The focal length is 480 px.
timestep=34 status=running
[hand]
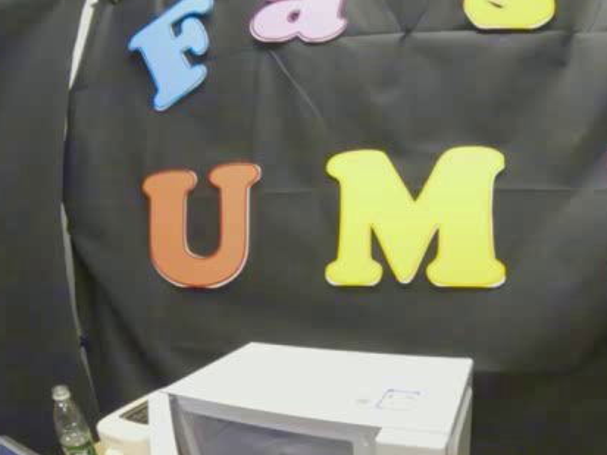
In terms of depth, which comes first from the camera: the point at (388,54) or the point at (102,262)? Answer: the point at (388,54)
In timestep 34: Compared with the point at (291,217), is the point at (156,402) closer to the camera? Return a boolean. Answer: true
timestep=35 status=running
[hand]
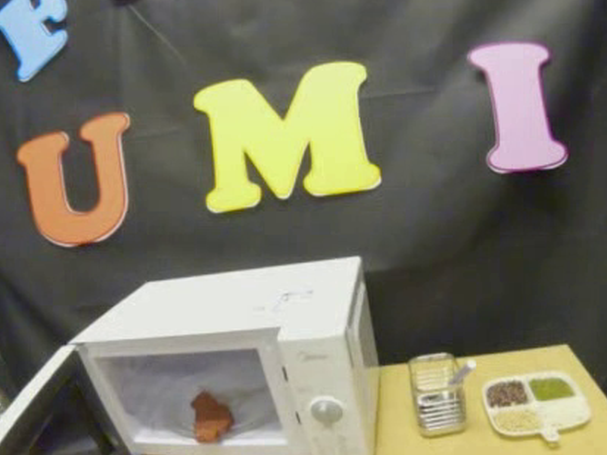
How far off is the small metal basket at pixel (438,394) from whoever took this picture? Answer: 62.2cm
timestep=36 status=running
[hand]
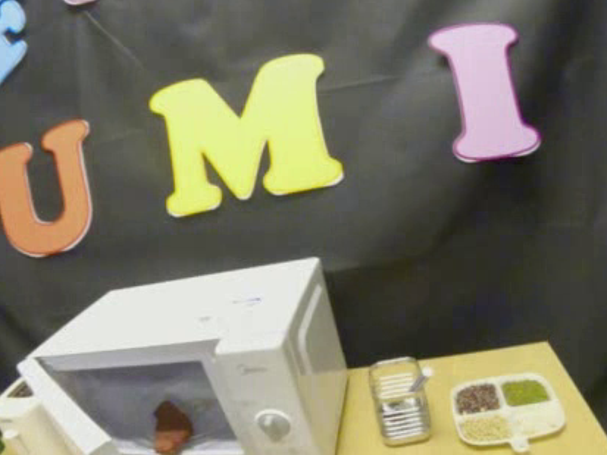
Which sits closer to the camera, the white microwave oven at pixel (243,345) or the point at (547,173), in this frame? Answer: the white microwave oven at pixel (243,345)
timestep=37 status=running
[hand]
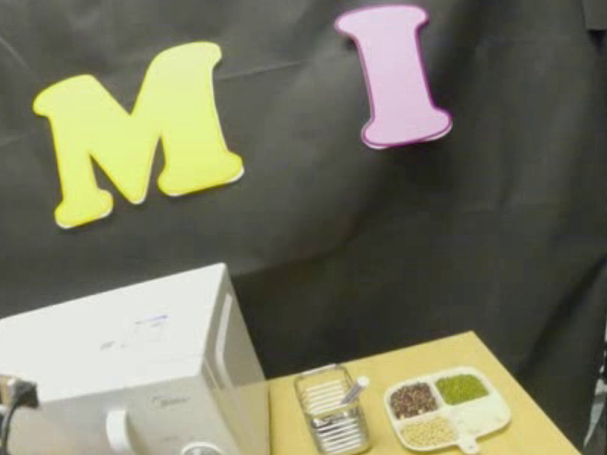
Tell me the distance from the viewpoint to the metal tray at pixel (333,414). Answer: 56.8cm
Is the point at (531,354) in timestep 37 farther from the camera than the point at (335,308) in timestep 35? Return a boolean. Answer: true
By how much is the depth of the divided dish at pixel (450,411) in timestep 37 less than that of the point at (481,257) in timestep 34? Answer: 25.5cm
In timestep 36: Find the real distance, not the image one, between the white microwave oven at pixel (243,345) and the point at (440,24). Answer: 73.3cm
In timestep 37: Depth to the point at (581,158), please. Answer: 80.1cm
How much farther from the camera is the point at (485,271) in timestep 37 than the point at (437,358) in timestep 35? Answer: 17.4cm
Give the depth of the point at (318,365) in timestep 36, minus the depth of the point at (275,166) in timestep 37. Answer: -19.8cm
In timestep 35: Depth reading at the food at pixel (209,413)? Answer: 68.8cm
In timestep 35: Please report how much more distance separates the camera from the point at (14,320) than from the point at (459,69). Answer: 22.9cm
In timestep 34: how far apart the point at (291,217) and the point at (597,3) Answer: 84.3cm
